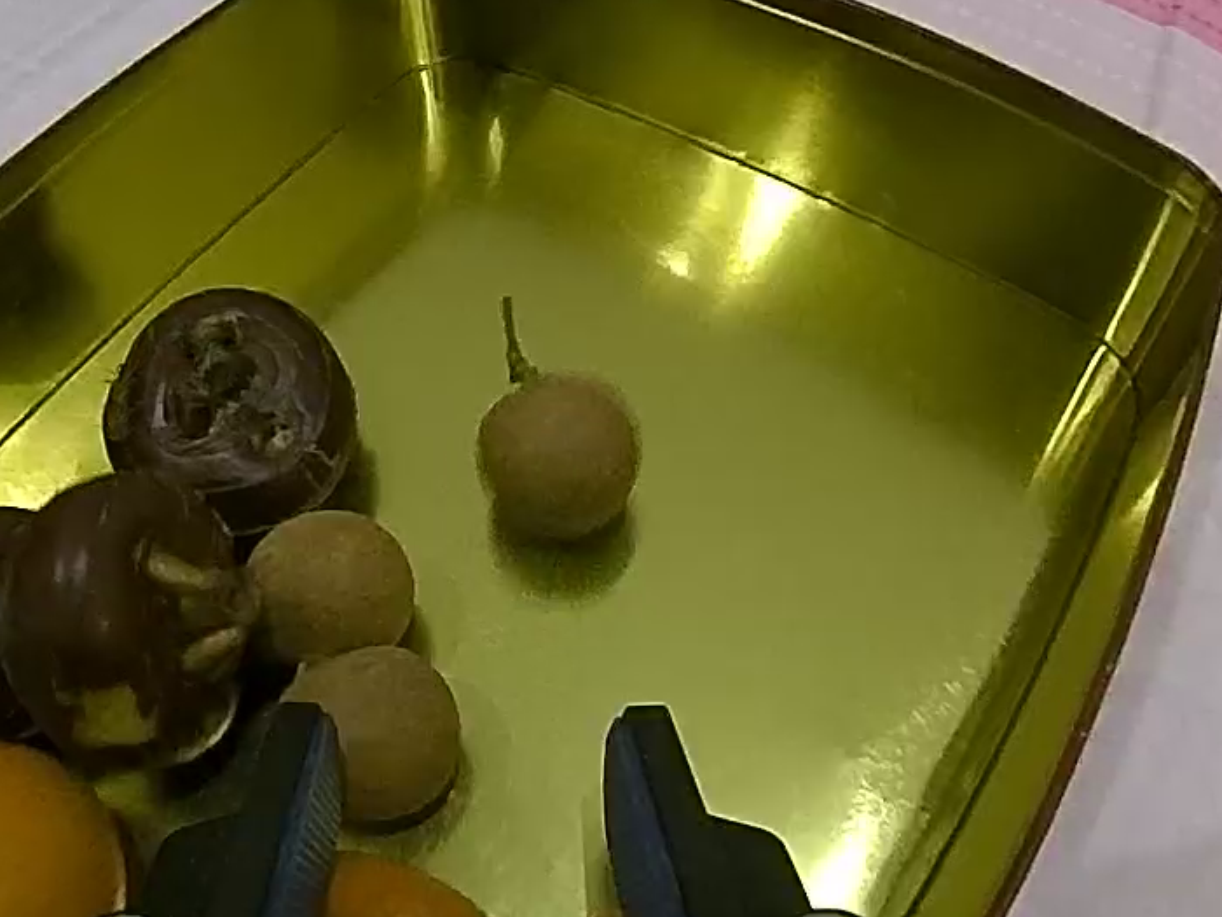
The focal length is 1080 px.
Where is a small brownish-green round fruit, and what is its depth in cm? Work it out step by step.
Position in the image: (391, 708)
Edge pixels: (349, 651), (427, 813)
Span in the image = √((427 − 349)² + (813 − 651)²) = 180 px
True span ≈ 2.4 cm
Depth = focal length × true span / span in the image = 1080 × 2.4 / 180 = 14.4 cm
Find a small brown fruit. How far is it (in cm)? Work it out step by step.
Position in the image: (557, 448)
Edge pixels: (486, 412), (640, 442)
Span in the image = √((640 − 486)² + (442 − 412)²) = 157 px
True span ≈ 2.3 cm
Depth = focal length × true span / span in the image = 1080 × 2.3 / 157 = 15.8 cm
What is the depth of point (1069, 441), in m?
0.168
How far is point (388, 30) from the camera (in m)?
0.221
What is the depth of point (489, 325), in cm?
19.4
